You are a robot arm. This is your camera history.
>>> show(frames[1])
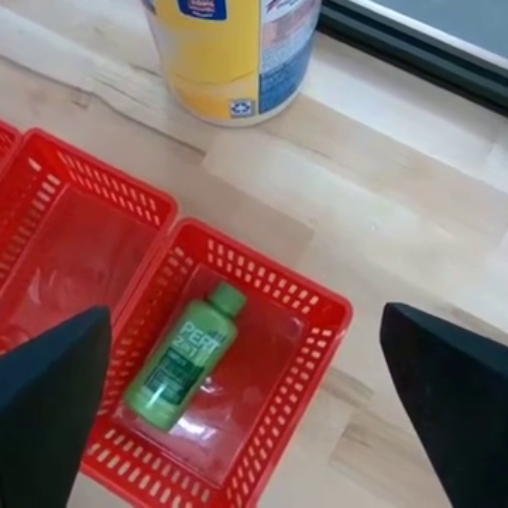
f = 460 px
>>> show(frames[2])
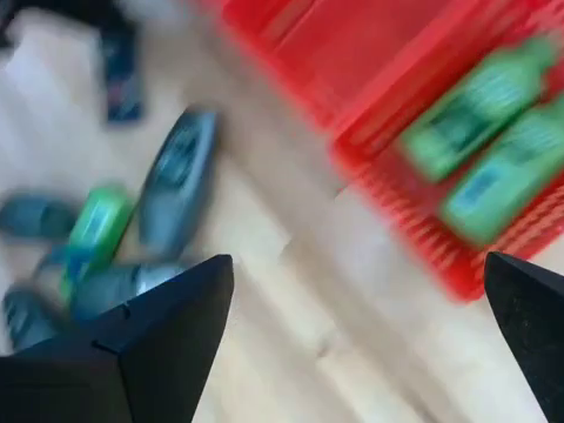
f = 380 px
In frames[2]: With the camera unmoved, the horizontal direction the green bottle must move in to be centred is left.
